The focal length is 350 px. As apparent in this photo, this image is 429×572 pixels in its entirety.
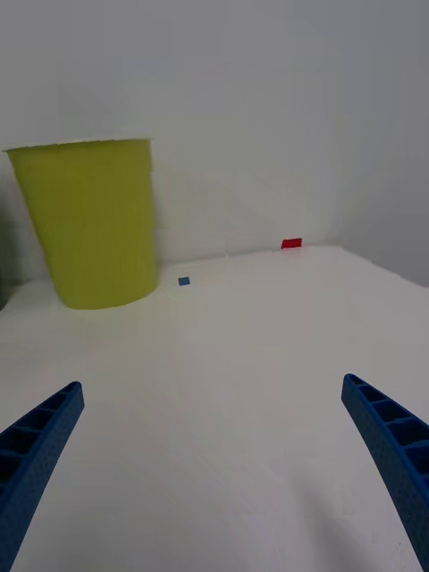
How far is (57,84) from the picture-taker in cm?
53.5

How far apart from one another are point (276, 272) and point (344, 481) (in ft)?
1.332

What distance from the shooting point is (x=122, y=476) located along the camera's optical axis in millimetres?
245

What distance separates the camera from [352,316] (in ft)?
1.430

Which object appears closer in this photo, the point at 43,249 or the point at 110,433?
the point at 110,433

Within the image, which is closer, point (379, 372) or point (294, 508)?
point (294, 508)

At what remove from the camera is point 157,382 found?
341mm

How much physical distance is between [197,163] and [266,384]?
43.5cm

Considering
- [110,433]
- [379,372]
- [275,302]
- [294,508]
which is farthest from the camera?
[275,302]

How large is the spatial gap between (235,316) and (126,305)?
0.555 feet

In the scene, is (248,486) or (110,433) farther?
(110,433)

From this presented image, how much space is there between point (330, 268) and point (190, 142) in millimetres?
324

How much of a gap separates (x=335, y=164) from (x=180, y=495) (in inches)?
24.63

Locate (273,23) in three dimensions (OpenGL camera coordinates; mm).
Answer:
(95, 418, -550)

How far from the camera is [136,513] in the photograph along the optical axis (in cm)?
22.0

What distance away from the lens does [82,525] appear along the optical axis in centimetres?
21.4

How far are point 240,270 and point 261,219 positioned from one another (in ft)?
0.422

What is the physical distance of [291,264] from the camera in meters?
0.634

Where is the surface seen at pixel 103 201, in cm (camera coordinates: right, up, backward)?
(-14.3, 11.1, -45.3)

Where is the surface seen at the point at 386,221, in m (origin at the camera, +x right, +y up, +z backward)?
(0.365, 0.139, -0.735)

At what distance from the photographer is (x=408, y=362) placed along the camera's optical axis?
34.3 centimetres

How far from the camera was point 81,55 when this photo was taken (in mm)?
526

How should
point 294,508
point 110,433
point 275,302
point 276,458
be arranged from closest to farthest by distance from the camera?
point 294,508, point 276,458, point 110,433, point 275,302
